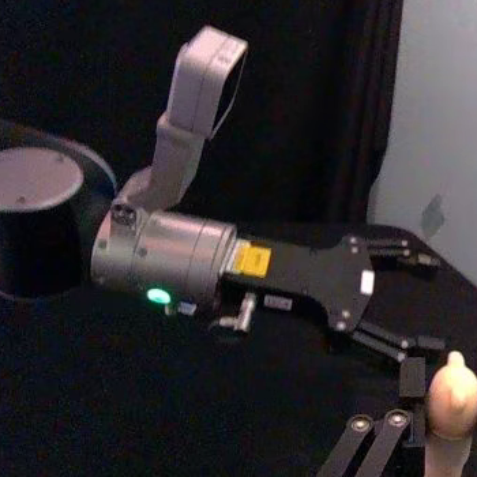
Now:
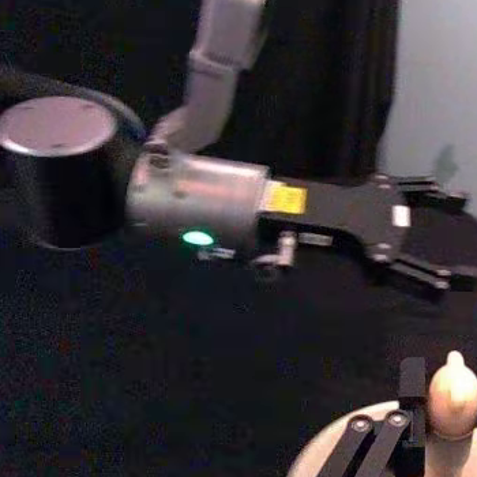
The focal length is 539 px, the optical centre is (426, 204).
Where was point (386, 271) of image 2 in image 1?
[346, 341]
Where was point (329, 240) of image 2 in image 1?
[291, 304]
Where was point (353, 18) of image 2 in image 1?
[351, 68]
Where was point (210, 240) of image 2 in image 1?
[171, 299]
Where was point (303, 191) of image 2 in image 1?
[268, 252]
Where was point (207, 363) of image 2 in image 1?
[163, 423]
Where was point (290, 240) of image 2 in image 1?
[252, 303]
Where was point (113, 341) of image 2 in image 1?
[68, 395]
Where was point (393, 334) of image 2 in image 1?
[360, 399]
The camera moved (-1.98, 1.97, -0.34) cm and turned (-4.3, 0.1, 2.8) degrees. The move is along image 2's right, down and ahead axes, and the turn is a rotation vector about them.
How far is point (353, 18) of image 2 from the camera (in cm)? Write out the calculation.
Same point in image 1: (351, 68)
Lens distortion: small
With the camera's turn undone = (351, 68) rotated by (4.3, -0.1, -2.8) degrees = (341, 28)
Shift in x = 341 − 353 = -12 px
Pixels from centre = 341 − 426 = -85 px
Depth = (focal length × move right − pixels from centre × move ahead) ÷ shift = (539 × (-1.98) − (-85) × (-0.34)) ÷ (-12) = (-1067.22 − 28.9) ÷ (-12) = -1096.12 ÷ (-12) = 91.3 cm
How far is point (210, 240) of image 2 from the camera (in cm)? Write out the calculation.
Same point in image 1: (171, 299)
Lens distortion: small
With the camera's turn undone = (171, 299) rotated by (4.3, -0.1, -2.8) degrees = (177, 270)
Shift in x = 177 − 210 = -33 px
Pixels from centre = 177 − 426 = -249 px
Depth = (focal length × move right − pixels from centre × move ahead) ÷ shift = (539 × (-1.98) − (-249) × (-0.34)) ÷ (-33) = (-1067.22 − 84.66) ÷ (-33) = -1151.88 ÷ (-33) = 34.9 cm
